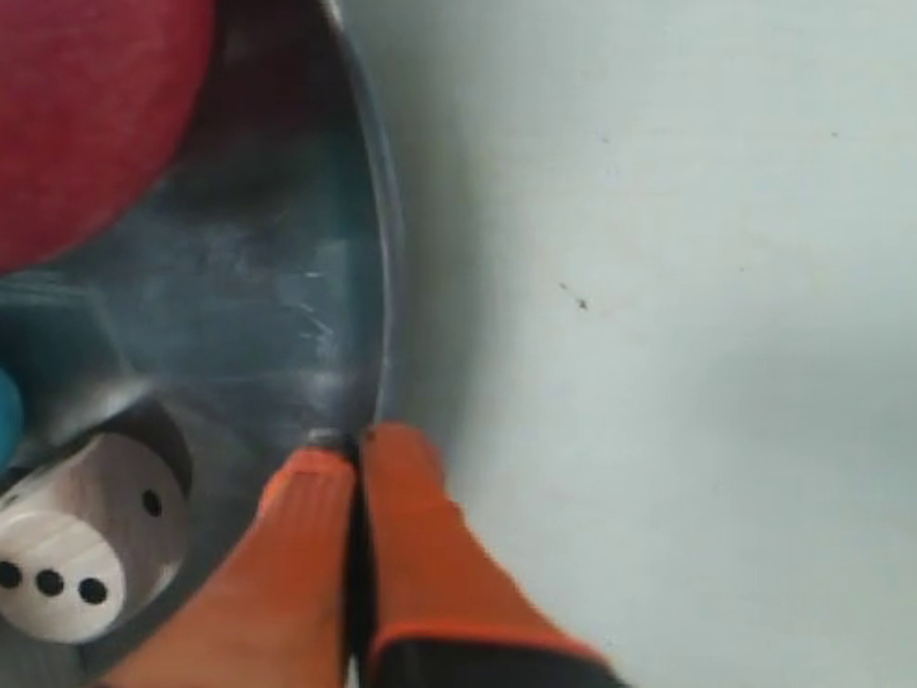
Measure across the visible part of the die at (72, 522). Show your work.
True size ≈ 3.2 cm
Edges: (38, 471), (134, 615)
Size in the image = sqrt((134 - 38)^2 + (615 - 471)^2) = 173 px
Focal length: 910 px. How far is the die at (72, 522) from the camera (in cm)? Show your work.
Distance from the camera = focal length * true size / size in the image = 910 * 3.2 / 173 = 16.8 cm
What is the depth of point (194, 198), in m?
0.174
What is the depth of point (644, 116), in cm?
16.3
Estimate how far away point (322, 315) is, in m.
0.175
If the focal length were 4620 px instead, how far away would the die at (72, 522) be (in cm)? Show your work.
Distance from the camera = focal length * true size / size in the image = 4620 * 3.2 / 173 = 85.5 cm
